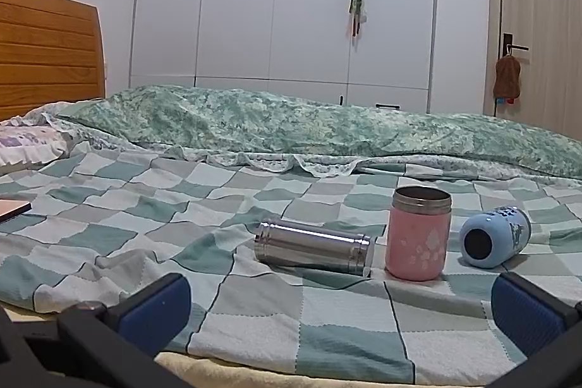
Q1. Suppose the steel cup at (314, 246) leans over sideways onto the pink cup at (417, 233). Which side of the steel cup at (314, 246) should be propped, right or left, camera's view?
A1. Right.

Q2. Slicing the image top to bottom at a point between the pink cup at (417, 233) and the steel cup at (314, 246), would the pink cup at (417, 233) be in the right or left half?
A2. Right.

